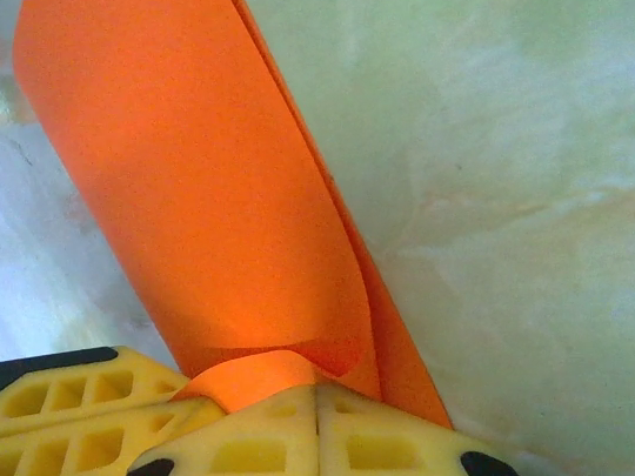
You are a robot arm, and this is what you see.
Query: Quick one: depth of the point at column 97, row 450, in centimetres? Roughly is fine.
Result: Approximately 11 cm.
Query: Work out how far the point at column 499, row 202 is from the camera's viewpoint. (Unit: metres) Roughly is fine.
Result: Approximately 0.05 m.
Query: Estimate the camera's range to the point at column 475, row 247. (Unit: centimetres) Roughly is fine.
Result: Approximately 6 cm.
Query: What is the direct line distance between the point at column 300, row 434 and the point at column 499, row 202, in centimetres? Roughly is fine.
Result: Approximately 5 cm.
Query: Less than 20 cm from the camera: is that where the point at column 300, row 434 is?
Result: Yes.
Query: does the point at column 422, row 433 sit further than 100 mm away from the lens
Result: No.
